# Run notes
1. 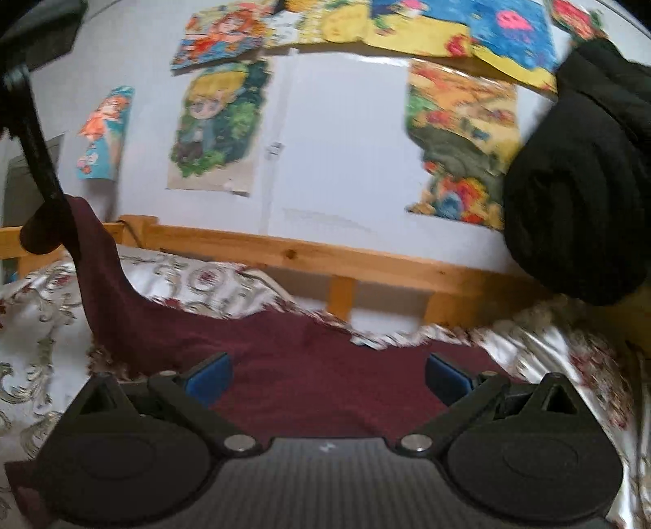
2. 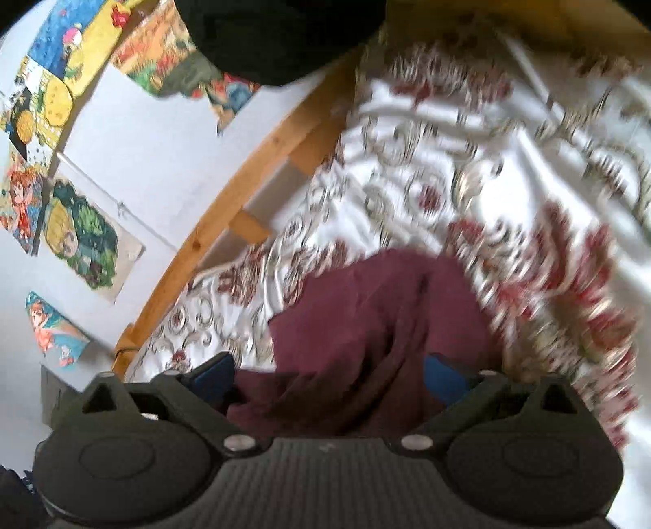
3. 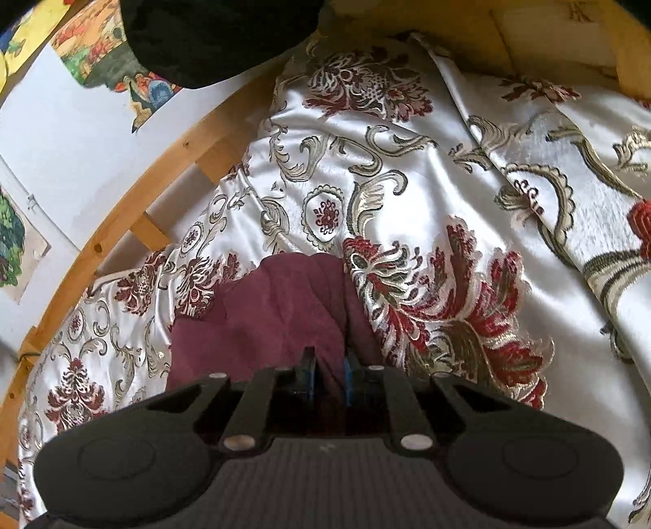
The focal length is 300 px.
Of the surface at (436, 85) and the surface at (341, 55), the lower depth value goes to the surface at (436, 85).
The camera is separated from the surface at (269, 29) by 23.6 centimetres.
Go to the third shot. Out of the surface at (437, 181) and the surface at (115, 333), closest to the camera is the surface at (437, 181).
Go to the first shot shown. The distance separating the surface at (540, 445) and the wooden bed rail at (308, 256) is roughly 54.7 centimetres.
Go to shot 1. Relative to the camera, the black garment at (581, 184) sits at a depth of 25.7 centimetres.
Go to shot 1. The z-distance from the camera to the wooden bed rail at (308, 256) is 58.0 centimetres.
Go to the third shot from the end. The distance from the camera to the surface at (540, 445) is 4.6 centimetres.
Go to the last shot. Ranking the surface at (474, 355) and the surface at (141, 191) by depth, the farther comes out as the surface at (141, 191).
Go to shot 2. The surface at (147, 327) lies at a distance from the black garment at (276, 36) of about 76.1 centimetres.
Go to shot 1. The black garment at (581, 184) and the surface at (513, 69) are 46.5 centimetres apart.
